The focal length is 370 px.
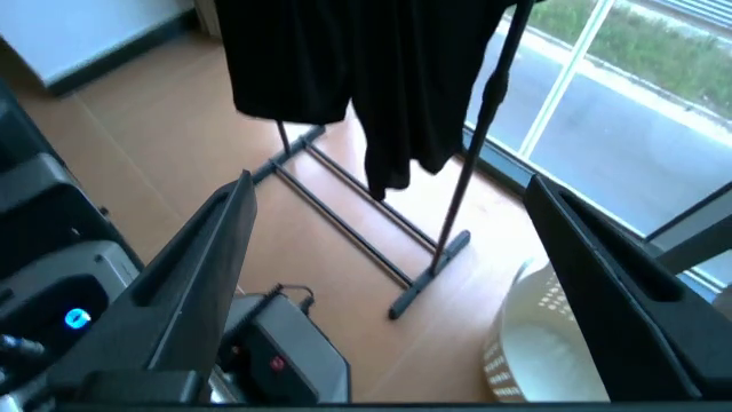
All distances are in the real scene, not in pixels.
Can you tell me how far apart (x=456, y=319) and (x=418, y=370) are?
19.4 centimetres

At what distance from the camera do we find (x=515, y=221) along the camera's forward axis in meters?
1.29

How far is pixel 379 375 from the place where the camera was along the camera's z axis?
109.4 cm

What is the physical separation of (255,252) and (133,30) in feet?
4.76

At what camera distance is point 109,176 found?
1472 mm

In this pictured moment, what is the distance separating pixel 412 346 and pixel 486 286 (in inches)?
12.12

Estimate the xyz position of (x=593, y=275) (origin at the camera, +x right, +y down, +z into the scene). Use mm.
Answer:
(64, 18, 99)

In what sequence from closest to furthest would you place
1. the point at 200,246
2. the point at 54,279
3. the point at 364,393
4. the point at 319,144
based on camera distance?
the point at 200,246 < the point at 54,279 < the point at 364,393 < the point at 319,144

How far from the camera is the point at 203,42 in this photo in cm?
183.4

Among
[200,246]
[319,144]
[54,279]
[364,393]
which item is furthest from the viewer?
[319,144]

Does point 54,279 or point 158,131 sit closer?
point 54,279

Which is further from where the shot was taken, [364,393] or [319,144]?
[319,144]

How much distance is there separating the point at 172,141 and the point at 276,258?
71.9 centimetres

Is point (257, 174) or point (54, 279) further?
point (257, 174)

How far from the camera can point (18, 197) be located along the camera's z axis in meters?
0.36

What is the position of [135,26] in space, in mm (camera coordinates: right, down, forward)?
(-1139, -931, 1877)

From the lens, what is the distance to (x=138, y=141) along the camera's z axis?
61.10 inches

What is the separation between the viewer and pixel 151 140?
1551 millimetres

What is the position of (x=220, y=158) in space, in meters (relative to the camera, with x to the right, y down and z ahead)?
(-0.556, -0.201, 1.485)

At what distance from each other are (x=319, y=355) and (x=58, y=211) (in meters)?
0.66

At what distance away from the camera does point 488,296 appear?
3.858 ft

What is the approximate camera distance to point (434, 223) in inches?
50.91

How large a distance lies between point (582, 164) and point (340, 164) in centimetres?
86.5
